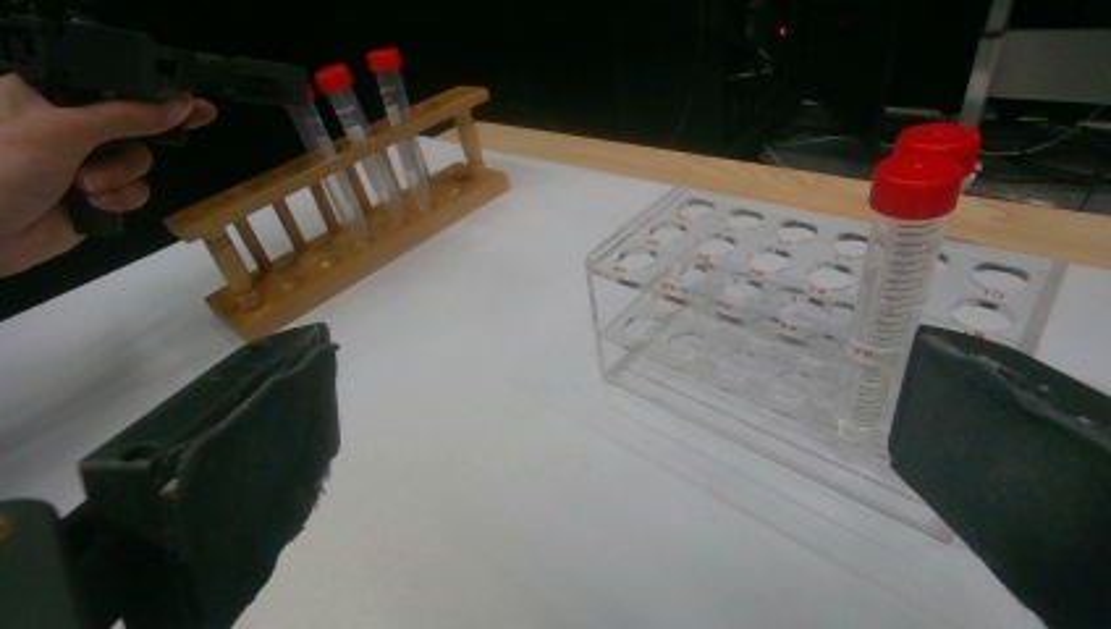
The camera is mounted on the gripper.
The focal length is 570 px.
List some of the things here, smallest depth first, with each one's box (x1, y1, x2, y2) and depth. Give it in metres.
1. clear acrylic tube rack: [587, 189, 1066, 540]; 0.208 m
2. wooden test tube rack: [165, 86, 508, 341]; 0.374 m

